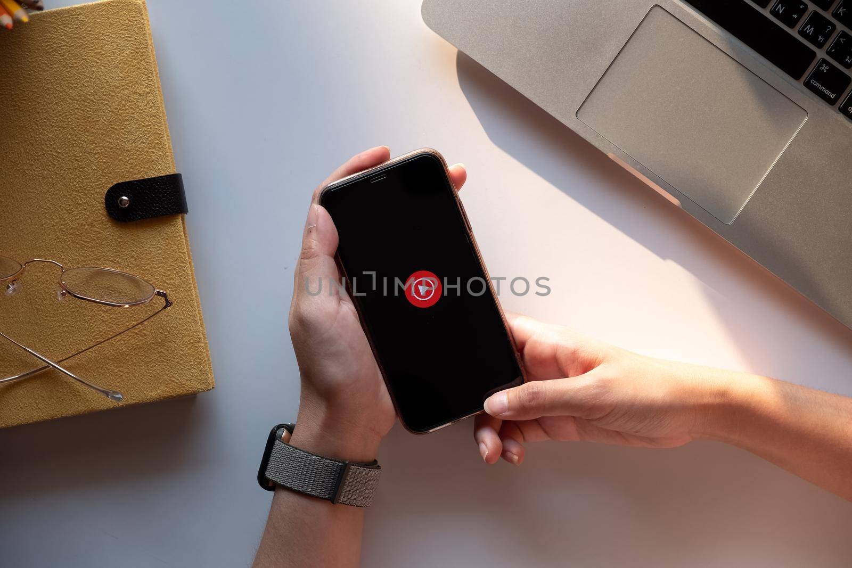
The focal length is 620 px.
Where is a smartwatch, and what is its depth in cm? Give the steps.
Location: (316, 472)
Edge pixels: (263, 457), (375, 491)
Apparent size = √((375 − 263)² + (491 − 457)²) = 117 px
Actual size ≈ 6.3 cm
Depth = focal length × actual size ÷ apparent size = 620 × 6.3 ÷ 117 = 33.4 cm
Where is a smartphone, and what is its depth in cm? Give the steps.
Location: (422, 289)
Edge pixels: (381, 164), (465, 414)
Apparent size = √((465 − 381)² + (414 − 164)²) = 264 px
Actual size ≈ 14.5 cm
Depth = focal length × actual size ÷ apparent size = 620 × 14.5 ÷ 264 = 34.1 cm
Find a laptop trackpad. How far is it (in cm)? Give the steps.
Location: (691, 115)
Edge pixels: (614, 60), (769, 170)
Apparent size = √((769 − 614)² + (170 − 60)²) = 190 px
Actual size ≈ 10.5 cm
Depth = focal length × actual size ÷ apparent size = 620 × 10.5 ÷ 190 = 34.3 cm
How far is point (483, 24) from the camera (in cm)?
34.5
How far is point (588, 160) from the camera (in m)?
0.377
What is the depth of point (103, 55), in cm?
34.5
